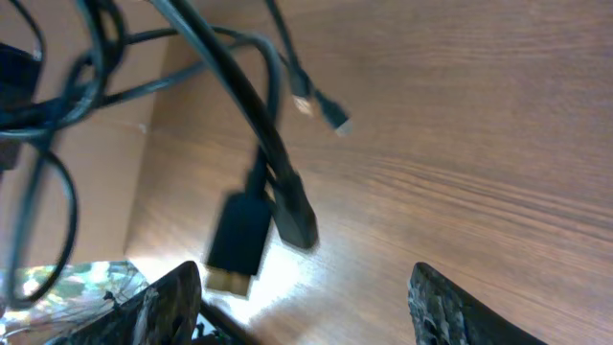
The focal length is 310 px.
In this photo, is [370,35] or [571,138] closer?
[571,138]

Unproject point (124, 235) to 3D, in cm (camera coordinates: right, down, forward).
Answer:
(-54.4, 19.4, 93.3)

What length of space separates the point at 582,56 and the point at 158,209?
86.3cm

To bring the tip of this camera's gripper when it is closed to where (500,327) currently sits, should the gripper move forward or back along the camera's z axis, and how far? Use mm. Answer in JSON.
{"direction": "back", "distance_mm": 36}

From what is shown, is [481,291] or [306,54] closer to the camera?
[481,291]

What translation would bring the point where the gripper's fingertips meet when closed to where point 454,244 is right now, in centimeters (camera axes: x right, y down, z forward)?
(16.9, 4.8, 25.4)

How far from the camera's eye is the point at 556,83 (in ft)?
1.004

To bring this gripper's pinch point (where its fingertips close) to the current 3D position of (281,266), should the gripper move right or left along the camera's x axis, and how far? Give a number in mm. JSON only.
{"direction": "left", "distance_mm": 38}

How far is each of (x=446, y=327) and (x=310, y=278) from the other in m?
0.424

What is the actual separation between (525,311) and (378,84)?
31.2 centimetres

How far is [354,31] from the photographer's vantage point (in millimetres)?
476

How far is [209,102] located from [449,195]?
56.5 centimetres

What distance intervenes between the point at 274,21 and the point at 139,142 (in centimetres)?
57.5

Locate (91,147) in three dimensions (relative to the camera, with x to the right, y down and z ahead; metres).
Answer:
(-0.571, -0.064, 0.829)

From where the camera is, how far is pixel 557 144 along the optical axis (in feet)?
0.983

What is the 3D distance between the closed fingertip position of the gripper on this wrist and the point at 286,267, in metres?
0.429

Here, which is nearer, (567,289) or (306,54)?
(567,289)

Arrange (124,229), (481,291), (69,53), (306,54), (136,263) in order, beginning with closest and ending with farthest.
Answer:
1. (481,291)
2. (306,54)
3. (69,53)
4. (136,263)
5. (124,229)

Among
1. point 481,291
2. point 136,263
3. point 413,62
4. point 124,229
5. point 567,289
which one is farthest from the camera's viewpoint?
point 124,229

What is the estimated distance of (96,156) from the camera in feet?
2.757

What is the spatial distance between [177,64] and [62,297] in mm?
2298

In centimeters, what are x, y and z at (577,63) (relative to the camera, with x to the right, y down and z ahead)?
(26.4, -10.4, 29.8)

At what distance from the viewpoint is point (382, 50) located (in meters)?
0.440

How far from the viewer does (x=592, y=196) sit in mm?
279

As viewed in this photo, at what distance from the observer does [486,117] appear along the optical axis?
1.127 ft

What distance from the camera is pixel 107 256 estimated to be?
910 mm

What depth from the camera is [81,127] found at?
0.804 metres
